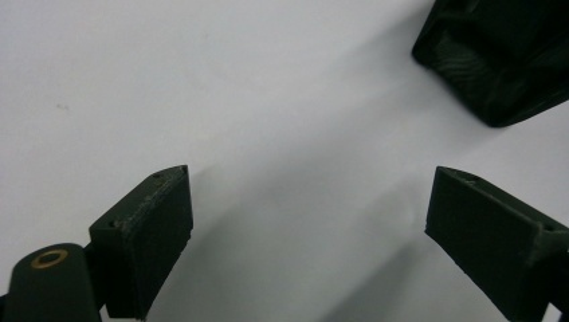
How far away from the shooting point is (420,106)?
0.445ft

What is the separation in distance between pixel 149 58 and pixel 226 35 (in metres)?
0.042

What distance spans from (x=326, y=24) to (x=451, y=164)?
97 millimetres

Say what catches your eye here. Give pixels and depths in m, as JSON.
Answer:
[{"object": "pouch", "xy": [498, 61], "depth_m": 0.113}]

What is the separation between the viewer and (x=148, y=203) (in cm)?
7.0

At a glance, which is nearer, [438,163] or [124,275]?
[124,275]

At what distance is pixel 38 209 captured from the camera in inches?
4.54

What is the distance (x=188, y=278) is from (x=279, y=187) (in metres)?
0.048

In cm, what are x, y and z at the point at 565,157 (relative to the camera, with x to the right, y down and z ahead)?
(12.1, -0.1, 12.4)

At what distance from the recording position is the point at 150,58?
150mm

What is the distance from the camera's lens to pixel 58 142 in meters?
0.128

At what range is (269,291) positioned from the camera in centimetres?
10.2

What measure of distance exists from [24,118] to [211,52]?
92 millimetres

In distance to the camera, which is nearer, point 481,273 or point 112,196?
point 481,273

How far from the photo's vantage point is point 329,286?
4.05 inches

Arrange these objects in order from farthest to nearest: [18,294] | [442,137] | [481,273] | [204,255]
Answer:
[442,137]
[204,255]
[481,273]
[18,294]

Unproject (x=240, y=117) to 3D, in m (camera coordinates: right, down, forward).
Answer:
(-0.019, -0.020, 0.133)

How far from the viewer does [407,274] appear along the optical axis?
0.104m
